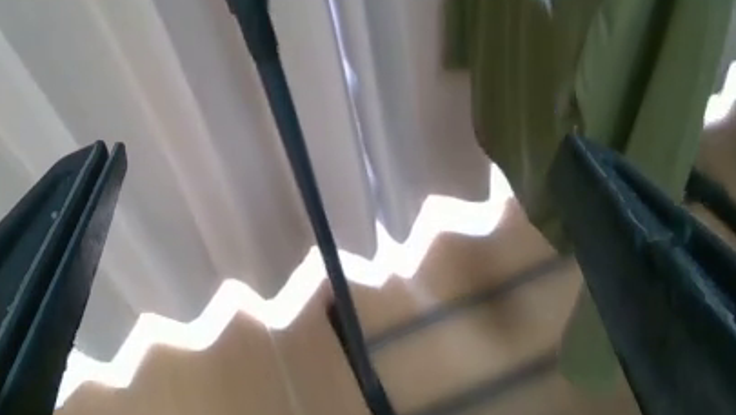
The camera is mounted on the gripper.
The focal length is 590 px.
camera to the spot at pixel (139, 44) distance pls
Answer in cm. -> It's roughly 62.9cm from the lens.
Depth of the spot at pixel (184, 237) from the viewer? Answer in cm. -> It's 87.3cm away.
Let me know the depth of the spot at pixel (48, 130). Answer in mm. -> Close to 648mm.
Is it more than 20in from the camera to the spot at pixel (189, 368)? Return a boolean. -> True
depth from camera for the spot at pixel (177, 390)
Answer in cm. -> Around 106.7cm.
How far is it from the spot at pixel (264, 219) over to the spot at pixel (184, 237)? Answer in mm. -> Around 127mm, point to point.
